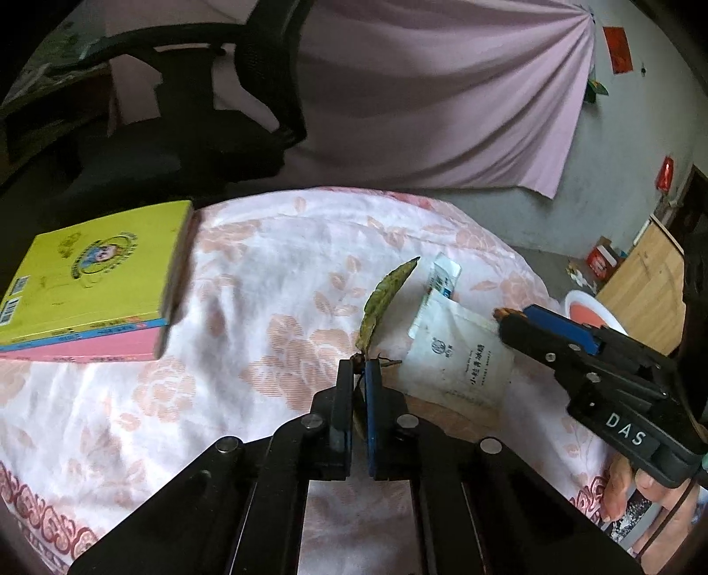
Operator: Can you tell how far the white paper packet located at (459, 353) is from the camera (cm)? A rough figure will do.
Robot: 14 cm
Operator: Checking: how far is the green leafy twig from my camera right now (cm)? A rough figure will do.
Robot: 13 cm
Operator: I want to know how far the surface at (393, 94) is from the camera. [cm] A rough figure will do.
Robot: 68 cm
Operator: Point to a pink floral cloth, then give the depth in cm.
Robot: (274, 283), 15 cm
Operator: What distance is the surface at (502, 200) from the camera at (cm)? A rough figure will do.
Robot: 115 cm
